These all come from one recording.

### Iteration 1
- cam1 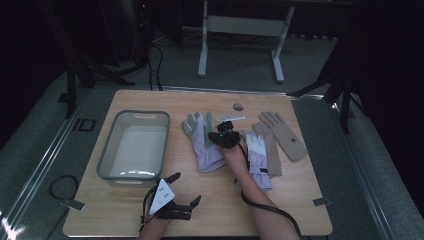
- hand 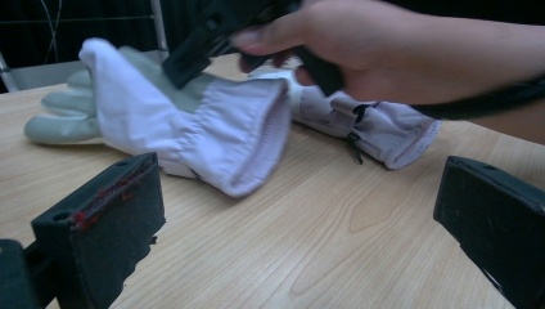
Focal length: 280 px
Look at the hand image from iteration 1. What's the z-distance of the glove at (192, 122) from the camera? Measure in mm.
219 millimetres

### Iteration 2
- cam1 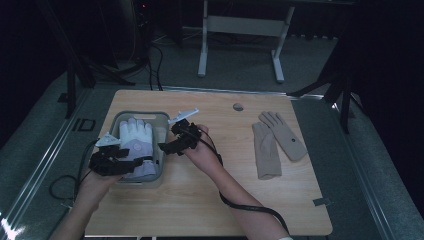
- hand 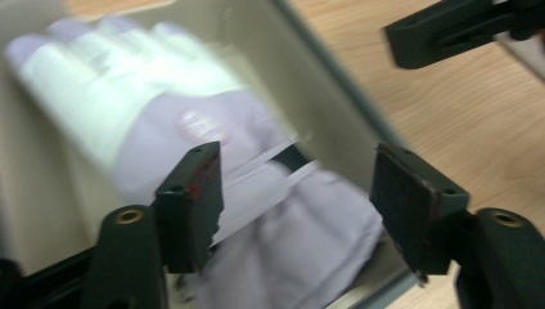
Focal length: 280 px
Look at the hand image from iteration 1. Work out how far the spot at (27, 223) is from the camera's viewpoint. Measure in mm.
177 millimetres
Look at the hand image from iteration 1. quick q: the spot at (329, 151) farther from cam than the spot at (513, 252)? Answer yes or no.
yes
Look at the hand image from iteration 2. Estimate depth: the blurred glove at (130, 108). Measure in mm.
143 millimetres
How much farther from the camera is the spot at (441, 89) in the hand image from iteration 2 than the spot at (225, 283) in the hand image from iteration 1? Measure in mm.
167 millimetres
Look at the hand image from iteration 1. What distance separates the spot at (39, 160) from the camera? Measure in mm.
241 millimetres
